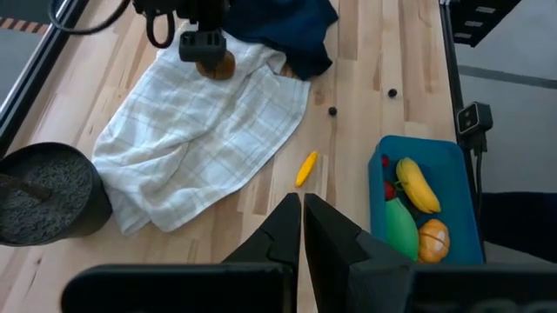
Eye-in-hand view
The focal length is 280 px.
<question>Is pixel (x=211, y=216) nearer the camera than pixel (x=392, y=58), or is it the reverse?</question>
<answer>pixel (x=211, y=216)</answer>
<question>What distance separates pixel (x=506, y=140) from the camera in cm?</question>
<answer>155.6cm</answer>
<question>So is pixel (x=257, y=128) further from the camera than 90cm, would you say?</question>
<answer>no</answer>
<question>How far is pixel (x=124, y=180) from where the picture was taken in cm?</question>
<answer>36.1cm</answer>
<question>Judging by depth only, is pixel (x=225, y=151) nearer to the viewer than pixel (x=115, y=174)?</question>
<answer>no</answer>
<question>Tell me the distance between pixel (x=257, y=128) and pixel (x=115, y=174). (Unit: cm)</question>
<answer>22.0cm</answer>
